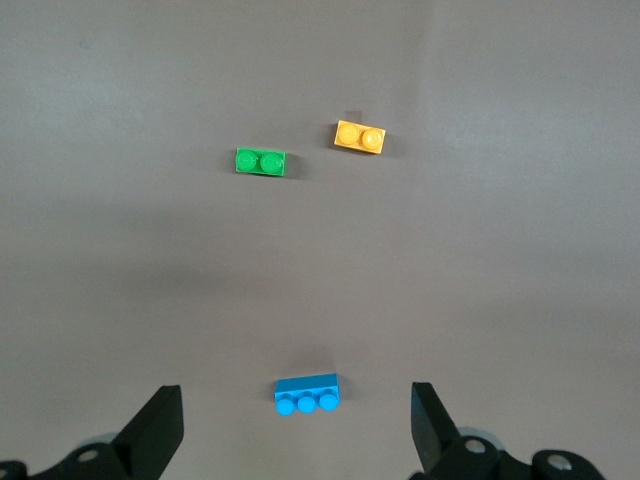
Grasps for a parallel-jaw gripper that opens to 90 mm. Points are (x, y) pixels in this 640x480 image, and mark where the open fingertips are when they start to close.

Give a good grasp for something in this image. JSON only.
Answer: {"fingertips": [[298, 369], [312, 414]]}

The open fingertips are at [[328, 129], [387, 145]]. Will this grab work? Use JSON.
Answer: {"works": true}

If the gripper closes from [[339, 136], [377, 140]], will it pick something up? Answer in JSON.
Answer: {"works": false, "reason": "too_narrow"}

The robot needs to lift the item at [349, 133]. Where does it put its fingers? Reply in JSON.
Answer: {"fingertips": [[353, 157], [362, 119]]}

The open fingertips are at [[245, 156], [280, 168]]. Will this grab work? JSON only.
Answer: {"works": false, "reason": "too_narrow"}

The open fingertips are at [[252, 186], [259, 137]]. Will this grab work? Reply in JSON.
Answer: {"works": true}

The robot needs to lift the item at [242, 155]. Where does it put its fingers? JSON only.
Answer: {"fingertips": [[261, 180], [264, 143]]}

